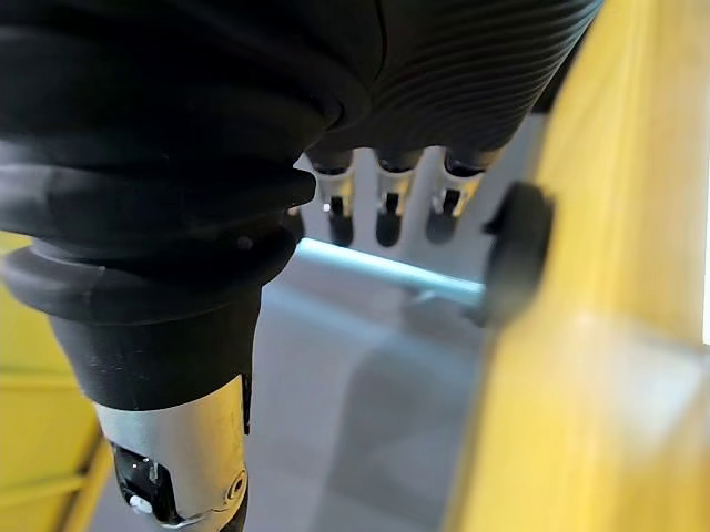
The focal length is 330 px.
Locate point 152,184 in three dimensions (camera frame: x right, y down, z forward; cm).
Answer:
(-2.9, -1.4, 5.0)

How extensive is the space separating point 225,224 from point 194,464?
0.206 feet

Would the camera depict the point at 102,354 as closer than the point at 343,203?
Yes

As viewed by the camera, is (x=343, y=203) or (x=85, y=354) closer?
(x=85, y=354)

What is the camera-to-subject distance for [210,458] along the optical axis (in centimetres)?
8.4

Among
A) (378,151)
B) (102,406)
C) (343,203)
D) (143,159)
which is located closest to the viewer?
(143,159)

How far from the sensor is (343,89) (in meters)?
0.063

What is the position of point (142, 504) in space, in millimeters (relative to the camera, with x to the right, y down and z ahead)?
(-48, 53, 79)

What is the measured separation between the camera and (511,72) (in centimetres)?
6.9

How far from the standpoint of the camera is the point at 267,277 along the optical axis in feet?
0.229

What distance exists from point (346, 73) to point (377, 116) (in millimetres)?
22

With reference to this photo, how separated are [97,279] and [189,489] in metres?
0.059

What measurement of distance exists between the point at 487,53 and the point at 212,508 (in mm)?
121

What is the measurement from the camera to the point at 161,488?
80 mm

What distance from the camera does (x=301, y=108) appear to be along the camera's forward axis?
6.0cm

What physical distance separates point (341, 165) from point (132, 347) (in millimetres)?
85

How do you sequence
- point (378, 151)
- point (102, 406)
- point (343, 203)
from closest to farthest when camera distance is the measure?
point (102, 406) → point (378, 151) → point (343, 203)

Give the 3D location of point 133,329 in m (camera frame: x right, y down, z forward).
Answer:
(-0.039, 0.009, 0.062)

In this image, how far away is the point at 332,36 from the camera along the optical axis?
5.3 cm

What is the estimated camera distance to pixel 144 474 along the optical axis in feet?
0.260

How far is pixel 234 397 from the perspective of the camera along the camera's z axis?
82 mm

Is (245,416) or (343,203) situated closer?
(245,416)
